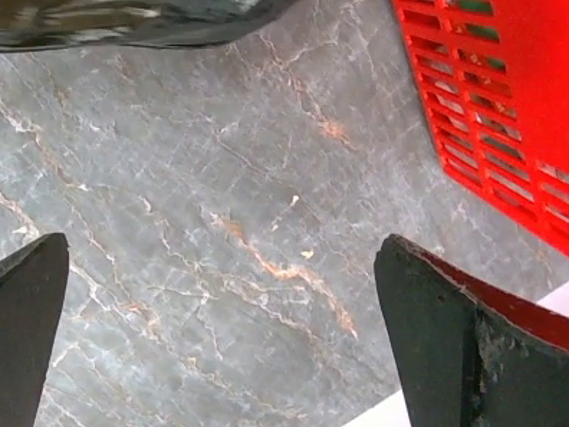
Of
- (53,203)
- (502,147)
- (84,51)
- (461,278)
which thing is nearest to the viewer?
(461,278)

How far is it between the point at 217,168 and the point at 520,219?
200 mm

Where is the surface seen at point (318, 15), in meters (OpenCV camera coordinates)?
(0.022, -0.131, 0.368)

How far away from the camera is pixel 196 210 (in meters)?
0.38

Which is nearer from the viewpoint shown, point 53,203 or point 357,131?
point 53,203

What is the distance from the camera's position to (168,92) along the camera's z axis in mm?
343

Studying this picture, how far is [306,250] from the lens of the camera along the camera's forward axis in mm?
434

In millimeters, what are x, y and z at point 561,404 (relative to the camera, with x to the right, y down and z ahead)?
(34, 23, 74)

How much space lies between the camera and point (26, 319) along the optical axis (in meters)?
0.12

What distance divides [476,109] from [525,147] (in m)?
0.04

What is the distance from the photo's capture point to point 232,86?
360 mm

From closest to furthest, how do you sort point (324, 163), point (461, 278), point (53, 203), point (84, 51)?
point (461, 278) → point (84, 51) → point (53, 203) → point (324, 163)

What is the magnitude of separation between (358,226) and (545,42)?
0.21 meters

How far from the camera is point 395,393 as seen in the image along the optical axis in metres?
0.54

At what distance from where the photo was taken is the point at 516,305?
0.331 feet

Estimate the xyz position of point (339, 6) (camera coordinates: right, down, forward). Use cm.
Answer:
(3.6, -13.8, 37.2)

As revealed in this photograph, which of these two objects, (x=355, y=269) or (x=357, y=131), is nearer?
(x=357, y=131)

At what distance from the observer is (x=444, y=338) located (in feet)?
0.36

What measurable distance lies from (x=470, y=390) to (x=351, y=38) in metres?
0.32

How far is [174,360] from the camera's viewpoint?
41.8 cm

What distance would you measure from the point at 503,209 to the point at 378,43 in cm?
14.1

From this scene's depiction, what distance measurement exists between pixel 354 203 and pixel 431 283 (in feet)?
1.06

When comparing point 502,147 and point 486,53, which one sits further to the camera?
point 502,147
